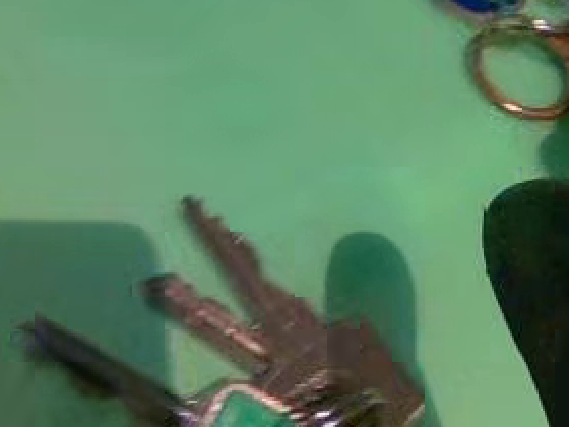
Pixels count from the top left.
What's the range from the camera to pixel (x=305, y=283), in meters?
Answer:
0.156 m
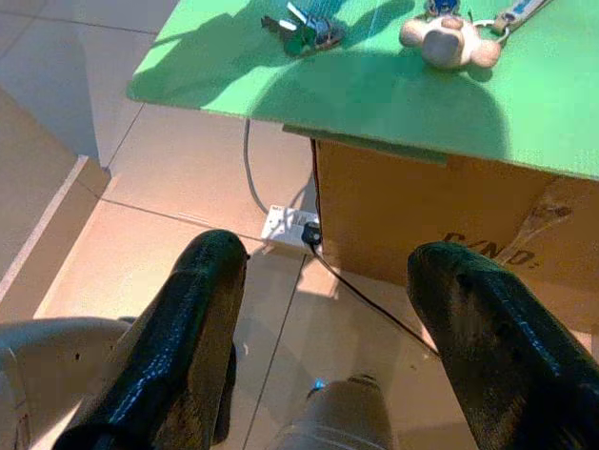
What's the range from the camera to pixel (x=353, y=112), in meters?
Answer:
0.218 m
